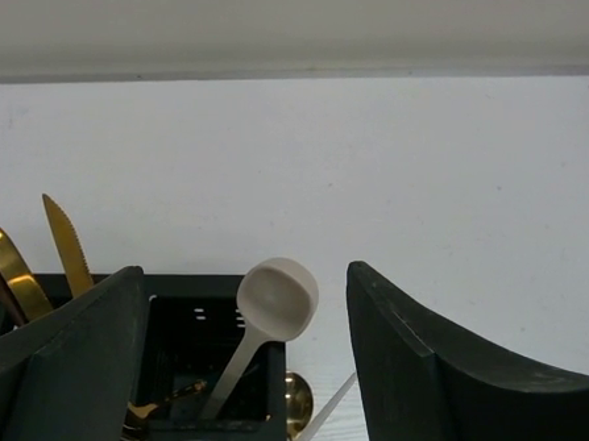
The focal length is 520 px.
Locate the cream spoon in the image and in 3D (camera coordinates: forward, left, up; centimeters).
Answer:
(273, 294), at (29.6, 1.2, -4.2)

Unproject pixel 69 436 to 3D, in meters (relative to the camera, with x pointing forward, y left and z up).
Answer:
(0.090, 0.040, -0.038)

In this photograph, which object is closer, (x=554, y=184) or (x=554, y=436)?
(x=554, y=436)

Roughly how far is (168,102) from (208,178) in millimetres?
126

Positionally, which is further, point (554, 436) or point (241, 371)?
point (241, 371)

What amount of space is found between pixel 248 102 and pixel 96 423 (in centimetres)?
53.2

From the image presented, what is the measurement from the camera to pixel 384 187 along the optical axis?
0.542m

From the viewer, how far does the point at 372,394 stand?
116mm

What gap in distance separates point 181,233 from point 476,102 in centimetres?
37.3

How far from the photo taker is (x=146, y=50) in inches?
24.50

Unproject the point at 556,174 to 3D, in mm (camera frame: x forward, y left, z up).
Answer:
(560, -275, 49)

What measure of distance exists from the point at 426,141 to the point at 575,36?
0.819ft

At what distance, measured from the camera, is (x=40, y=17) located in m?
0.570

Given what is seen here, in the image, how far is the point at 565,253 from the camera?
506 millimetres

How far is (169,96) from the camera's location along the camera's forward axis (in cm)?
60.4

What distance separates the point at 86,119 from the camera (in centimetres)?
58.1

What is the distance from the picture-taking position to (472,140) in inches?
22.94

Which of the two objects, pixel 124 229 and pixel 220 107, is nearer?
pixel 124 229
